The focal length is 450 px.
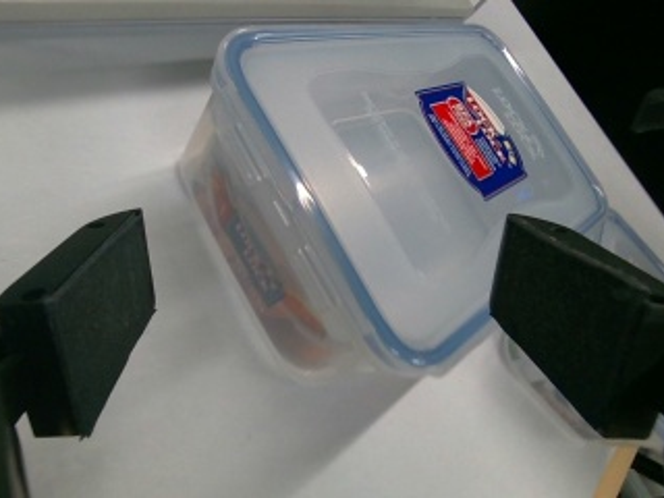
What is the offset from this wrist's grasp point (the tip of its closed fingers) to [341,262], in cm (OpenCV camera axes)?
(0.7, 0.8, 2.3)

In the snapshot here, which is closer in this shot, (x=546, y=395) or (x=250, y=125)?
(x=250, y=125)

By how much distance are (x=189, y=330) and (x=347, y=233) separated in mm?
72

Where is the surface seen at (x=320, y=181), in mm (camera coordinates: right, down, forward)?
(-4, -21, 139)

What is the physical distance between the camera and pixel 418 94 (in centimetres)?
18.6

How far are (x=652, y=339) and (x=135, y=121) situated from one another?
188 mm

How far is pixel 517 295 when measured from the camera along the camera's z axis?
0.100m

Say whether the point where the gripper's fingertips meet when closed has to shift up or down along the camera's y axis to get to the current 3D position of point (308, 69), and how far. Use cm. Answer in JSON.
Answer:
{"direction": "up", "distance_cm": 5.8}

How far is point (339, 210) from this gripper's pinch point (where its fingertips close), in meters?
0.032

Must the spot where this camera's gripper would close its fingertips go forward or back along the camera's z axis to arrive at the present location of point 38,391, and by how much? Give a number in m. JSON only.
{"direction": "back", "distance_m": 0.041}

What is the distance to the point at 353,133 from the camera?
6.14 inches

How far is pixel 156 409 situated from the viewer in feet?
0.477

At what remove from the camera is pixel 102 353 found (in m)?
0.078

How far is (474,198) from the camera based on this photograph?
0.178 m

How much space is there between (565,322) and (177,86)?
19.0cm

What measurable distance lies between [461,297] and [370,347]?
4.1 cm

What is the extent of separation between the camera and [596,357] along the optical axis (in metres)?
0.081

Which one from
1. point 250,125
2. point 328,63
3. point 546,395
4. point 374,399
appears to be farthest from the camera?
point 546,395

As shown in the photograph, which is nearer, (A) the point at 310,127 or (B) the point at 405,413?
(A) the point at 310,127

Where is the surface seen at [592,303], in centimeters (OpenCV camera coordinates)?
(4.5, 1.0, 8.2)

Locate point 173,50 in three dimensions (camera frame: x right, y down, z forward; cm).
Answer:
(-7.8, -9.7, 21.4)

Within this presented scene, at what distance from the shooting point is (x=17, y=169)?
0.151 meters

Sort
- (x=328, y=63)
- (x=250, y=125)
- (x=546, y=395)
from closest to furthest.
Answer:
(x=250, y=125) < (x=328, y=63) < (x=546, y=395)

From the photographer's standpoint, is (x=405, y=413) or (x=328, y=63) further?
(x=405, y=413)

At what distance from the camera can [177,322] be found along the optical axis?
0.530 ft

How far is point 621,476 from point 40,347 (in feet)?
1.068

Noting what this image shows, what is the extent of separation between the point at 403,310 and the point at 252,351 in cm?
6.8
